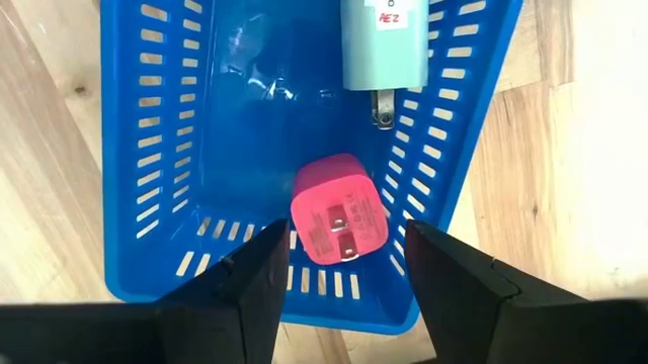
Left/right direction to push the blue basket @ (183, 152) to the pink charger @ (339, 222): right.
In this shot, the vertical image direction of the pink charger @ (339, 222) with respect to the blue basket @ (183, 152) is down.
